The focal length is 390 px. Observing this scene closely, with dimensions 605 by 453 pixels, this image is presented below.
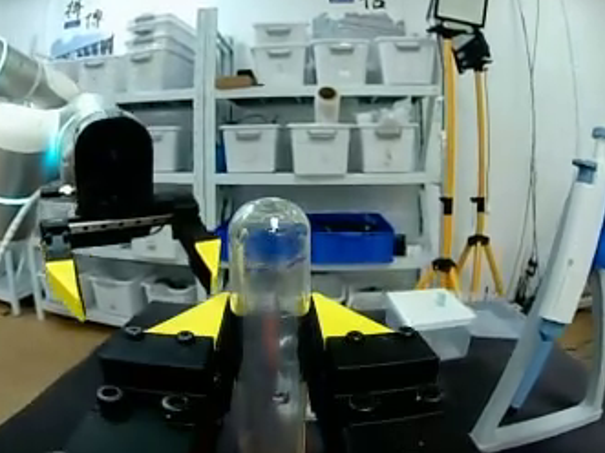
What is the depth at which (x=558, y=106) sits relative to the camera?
214.1cm

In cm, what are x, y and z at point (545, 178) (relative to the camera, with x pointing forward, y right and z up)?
(221.6, 164.3, 24.9)

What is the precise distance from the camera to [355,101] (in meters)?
2.045

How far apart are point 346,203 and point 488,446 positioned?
2100 mm

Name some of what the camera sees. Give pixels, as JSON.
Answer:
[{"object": "test tube", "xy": [269, 337]}]

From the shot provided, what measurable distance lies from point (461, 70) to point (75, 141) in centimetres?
215.8

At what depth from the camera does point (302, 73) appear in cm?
181.2

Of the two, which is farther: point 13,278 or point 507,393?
point 13,278

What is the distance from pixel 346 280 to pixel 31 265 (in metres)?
1.934

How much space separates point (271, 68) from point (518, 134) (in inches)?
64.38

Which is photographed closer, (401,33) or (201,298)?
(201,298)

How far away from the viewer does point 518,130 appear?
2182 millimetres

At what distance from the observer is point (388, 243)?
5.802 feet

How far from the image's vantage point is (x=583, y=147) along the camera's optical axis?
2.171 m

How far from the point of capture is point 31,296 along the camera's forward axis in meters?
2.297

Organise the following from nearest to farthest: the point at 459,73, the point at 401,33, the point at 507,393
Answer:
the point at 507,393 → the point at 459,73 → the point at 401,33

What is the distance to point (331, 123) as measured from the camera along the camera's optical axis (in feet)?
5.450

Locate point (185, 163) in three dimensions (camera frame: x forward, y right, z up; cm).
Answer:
(201.2, -63.6, 33.4)
